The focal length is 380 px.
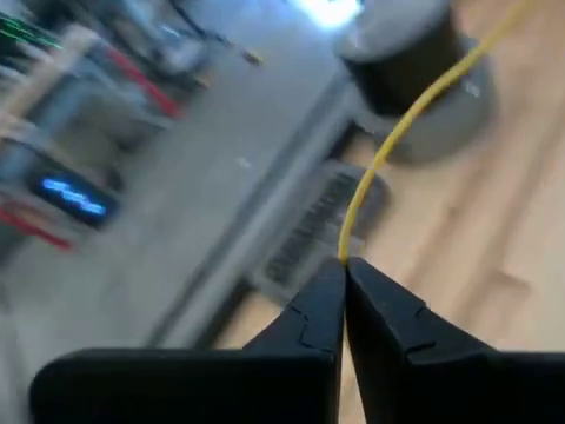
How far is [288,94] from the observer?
88.73 inches

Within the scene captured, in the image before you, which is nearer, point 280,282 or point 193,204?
point 280,282

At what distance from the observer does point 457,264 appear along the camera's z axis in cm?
30.5

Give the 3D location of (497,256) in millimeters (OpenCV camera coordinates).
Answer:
(170, 35, 291)

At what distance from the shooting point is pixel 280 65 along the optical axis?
99.79 inches

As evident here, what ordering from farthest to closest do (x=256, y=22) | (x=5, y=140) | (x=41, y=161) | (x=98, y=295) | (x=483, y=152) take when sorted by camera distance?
(x=256, y=22) → (x=5, y=140) → (x=41, y=161) → (x=98, y=295) → (x=483, y=152)

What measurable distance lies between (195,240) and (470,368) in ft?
6.363

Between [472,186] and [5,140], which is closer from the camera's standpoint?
[472,186]

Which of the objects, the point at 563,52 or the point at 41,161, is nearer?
the point at 563,52

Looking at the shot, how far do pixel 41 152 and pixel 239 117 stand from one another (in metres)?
1.367

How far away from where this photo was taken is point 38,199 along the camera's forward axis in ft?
7.529

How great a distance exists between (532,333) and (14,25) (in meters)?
3.387

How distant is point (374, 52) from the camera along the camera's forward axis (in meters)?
0.315

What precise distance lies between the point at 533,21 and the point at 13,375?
2.677 meters

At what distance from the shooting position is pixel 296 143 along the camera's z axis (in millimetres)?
1943

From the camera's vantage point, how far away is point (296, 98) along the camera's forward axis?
7.174ft

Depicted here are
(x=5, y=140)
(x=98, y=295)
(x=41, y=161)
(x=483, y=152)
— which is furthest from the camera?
(x=5, y=140)

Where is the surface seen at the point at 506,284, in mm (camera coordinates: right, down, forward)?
(169, 54, 275)

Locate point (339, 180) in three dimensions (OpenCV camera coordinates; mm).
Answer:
(59, -32, 386)

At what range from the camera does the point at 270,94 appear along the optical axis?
7.802 feet

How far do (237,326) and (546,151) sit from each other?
1.090ft

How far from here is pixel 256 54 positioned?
2849 mm

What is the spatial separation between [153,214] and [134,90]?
136.6 centimetres
